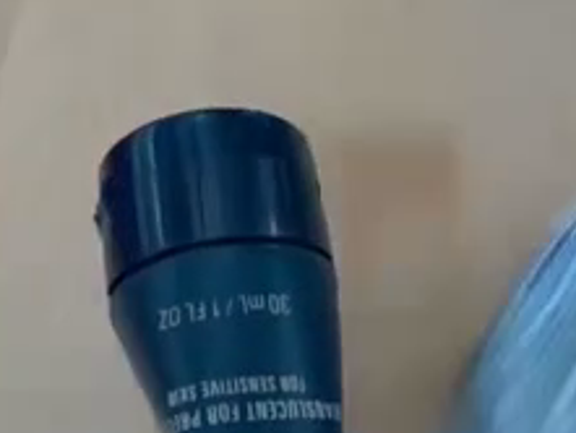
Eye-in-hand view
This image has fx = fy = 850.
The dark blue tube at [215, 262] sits 0.089 metres from the camera.
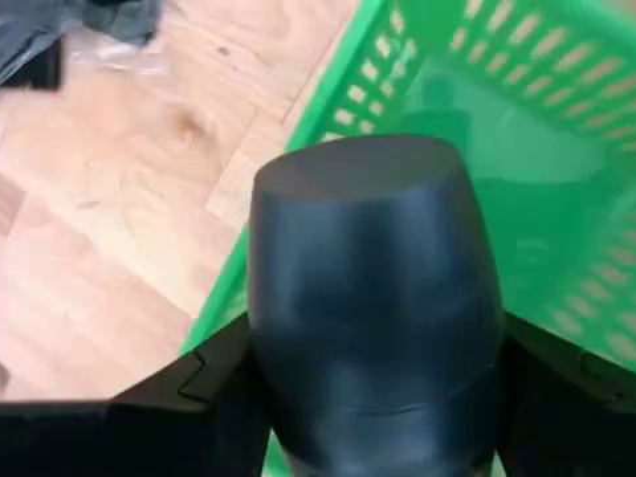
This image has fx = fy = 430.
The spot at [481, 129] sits 0.153 metres from the camera.
